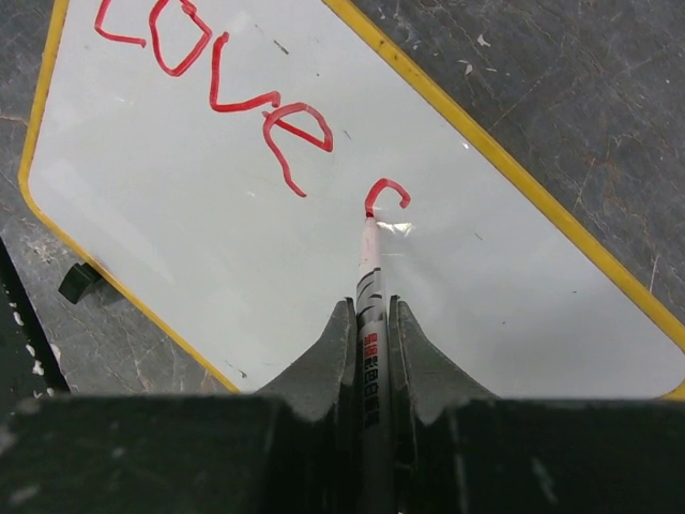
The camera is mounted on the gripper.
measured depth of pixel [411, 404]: 69 millimetres
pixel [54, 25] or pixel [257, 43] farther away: Pixel [54, 25]
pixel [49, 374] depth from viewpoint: 299 millimetres
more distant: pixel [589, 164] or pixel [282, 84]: Pixel [589, 164]
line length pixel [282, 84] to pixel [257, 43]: 17 millimetres
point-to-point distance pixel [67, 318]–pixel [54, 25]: 171 millimetres
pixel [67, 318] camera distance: 302 millimetres
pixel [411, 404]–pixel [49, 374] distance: 302 millimetres
